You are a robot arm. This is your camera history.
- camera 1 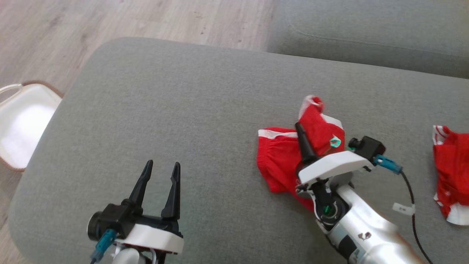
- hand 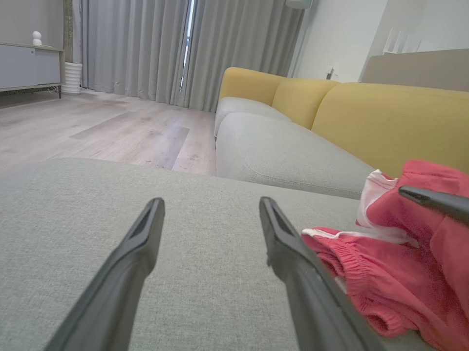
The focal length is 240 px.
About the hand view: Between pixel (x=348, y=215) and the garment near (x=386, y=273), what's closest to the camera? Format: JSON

{"result": "garment near (x=386, y=273)"}

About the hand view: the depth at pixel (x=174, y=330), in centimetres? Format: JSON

{"result_cm": 17}

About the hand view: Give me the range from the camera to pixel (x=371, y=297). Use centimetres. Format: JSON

{"result_cm": 21}

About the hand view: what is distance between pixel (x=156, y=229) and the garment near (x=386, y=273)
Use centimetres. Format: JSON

{"result_cm": 21}

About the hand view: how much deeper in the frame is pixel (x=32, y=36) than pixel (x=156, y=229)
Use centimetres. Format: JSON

{"result_cm": 213}

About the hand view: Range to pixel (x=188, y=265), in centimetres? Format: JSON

{"result_cm": 23}

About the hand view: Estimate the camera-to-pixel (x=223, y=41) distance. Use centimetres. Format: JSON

{"result_cm": 333}

